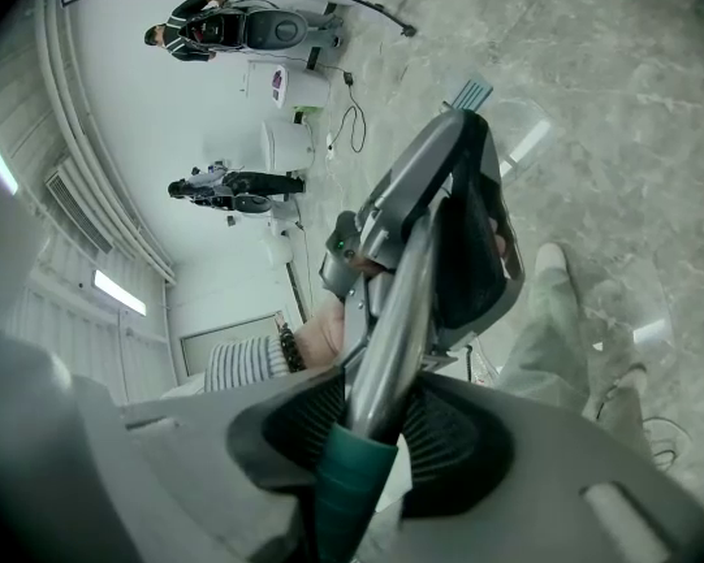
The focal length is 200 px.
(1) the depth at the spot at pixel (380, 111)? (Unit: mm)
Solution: 894 mm.
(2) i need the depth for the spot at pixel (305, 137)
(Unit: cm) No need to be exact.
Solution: 177 cm.
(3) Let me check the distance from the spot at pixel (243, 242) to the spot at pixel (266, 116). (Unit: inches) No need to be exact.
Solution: 96 in.
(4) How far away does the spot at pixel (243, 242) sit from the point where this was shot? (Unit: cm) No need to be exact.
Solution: 366 cm.
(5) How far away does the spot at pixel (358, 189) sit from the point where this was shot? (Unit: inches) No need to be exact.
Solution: 51 in.
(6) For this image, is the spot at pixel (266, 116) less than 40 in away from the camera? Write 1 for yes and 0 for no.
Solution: 0
